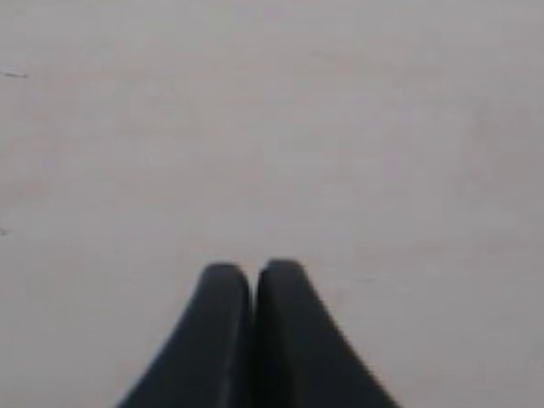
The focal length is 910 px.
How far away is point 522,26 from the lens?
50.4cm

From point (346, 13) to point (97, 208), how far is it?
0.663 feet

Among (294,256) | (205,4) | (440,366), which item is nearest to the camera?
(440,366)

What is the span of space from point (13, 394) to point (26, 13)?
0.893ft

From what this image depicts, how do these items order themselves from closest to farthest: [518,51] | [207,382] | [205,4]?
1. [207,382]
2. [518,51]
3. [205,4]

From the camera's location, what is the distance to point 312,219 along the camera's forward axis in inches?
15.42

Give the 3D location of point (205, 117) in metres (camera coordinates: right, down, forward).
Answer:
(-0.033, -0.042, 0.449)

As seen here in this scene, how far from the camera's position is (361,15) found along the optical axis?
1.698 feet

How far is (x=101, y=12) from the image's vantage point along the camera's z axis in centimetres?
52.9

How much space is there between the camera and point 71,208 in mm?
401

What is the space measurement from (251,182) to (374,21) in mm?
153

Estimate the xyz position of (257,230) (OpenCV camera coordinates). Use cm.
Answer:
(-0.6, 1.1, 38.8)

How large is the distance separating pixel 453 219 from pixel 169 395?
315 mm

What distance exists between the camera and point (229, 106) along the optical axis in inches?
17.90

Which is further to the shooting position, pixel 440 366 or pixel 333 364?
pixel 440 366

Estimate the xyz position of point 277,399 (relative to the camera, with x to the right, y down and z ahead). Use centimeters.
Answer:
(0.1, 1.9, 9.2)

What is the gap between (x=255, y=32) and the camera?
507mm

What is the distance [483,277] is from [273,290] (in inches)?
10.55

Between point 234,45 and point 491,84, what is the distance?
0.456 ft

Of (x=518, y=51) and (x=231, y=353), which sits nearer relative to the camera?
(x=231, y=353)

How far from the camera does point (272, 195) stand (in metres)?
0.403

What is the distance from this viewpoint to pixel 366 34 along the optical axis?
50.2 centimetres
